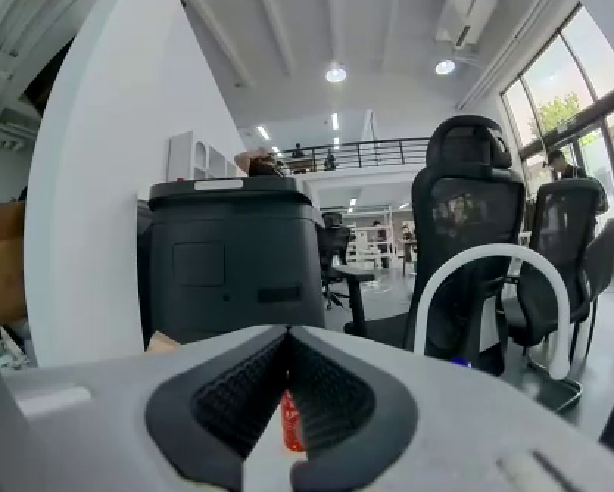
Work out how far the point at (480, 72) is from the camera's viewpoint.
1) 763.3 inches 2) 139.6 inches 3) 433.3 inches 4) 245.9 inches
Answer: 2
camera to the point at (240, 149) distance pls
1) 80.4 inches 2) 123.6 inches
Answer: 2
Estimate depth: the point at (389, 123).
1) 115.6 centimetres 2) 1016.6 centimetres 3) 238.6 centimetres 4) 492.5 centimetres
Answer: 4
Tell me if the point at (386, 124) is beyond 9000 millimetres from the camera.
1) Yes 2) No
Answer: 2
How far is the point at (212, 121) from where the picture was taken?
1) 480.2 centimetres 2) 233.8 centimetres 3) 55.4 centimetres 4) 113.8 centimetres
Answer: 2
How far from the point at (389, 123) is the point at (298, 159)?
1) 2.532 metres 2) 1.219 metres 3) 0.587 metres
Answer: 1
